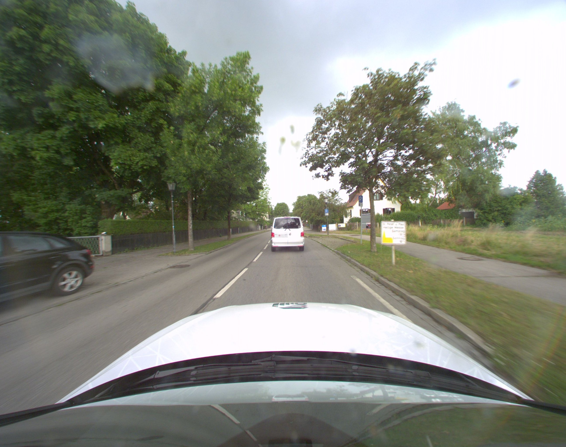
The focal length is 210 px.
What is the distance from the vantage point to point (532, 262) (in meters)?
6.74

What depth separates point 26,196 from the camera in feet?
37.4

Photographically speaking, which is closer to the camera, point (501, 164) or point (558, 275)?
point (558, 275)

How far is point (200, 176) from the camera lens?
412 inches

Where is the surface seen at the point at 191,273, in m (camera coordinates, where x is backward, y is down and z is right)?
(-7.00, 1.68, -3.16)

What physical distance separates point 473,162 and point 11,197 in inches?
1727

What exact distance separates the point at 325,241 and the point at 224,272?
11608mm

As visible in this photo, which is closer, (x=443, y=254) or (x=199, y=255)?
(x=443, y=254)

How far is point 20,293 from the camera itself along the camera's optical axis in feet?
13.8

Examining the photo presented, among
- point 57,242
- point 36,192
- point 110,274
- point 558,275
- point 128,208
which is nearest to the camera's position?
point 57,242

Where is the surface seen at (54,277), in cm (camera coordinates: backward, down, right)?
(-488, 125, -536)

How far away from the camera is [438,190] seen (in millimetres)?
27749

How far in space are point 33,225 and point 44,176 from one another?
9.99 ft

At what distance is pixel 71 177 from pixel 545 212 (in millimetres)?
49597

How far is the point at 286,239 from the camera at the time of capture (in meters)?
11.1

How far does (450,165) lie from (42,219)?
123 feet

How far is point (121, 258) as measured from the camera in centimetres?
1085

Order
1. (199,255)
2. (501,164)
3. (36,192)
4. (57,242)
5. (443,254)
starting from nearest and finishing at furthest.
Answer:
(57,242), (443,254), (199,255), (36,192), (501,164)

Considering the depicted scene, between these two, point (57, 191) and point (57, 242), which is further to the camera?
point (57, 191)

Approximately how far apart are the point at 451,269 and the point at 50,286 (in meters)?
10.4

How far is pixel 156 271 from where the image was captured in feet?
25.3

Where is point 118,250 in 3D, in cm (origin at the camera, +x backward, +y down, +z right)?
(-1248, 166, -992)

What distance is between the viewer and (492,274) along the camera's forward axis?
5.90 m
